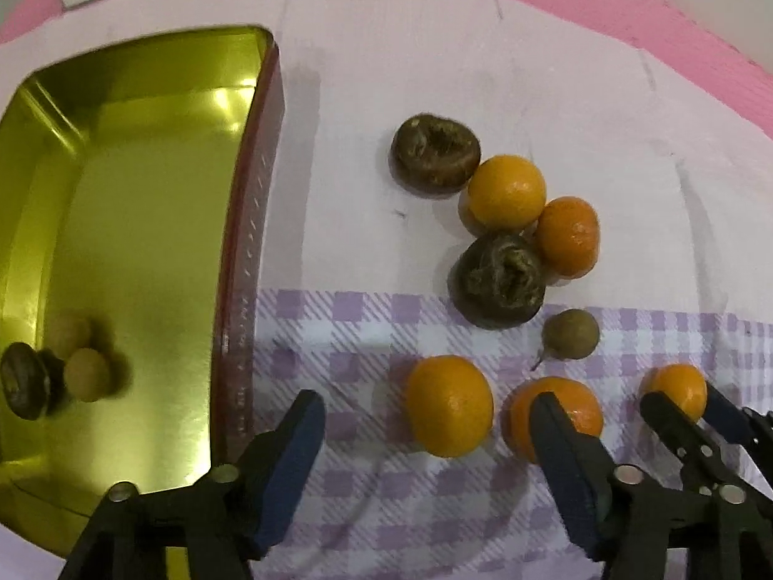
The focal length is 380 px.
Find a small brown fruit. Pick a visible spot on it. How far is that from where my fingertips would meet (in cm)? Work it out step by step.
Where the fingertips would meet: pixel (424, 395), depth ≈ 13.1 cm
Small brown fruit: pixel (572, 333), depth ≈ 16.4 cm
Ahead = object depth − fingertip depth = 16.4 − 13.1 = 3.3 cm
Right of the fingertips ≈ 6.7 cm
Down from the fingertips ≈ -1.8 cm
Distance = √(ahead² + right² + down²) = √(3.3² + 6.7² + (-1.8)²) = 7.7 cm
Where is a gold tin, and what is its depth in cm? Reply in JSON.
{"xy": [142, 223], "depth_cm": 14.9}
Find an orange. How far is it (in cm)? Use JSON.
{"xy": [449, 404], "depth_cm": 13.5}
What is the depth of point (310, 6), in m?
0.19
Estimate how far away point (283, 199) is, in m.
0.17
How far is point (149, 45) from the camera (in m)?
0.12
